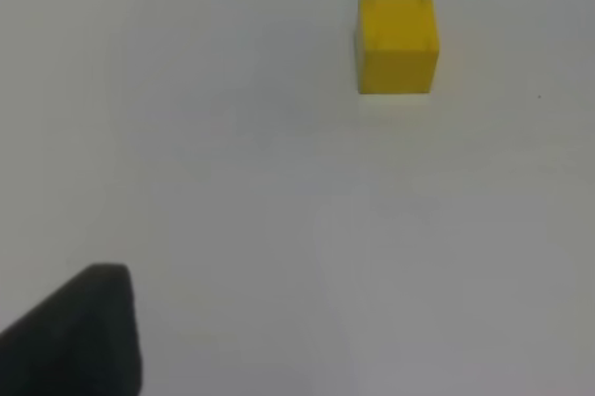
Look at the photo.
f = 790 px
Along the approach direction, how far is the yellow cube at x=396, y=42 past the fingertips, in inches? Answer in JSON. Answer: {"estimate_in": 11.3}
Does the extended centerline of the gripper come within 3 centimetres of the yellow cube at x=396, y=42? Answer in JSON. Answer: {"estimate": false}
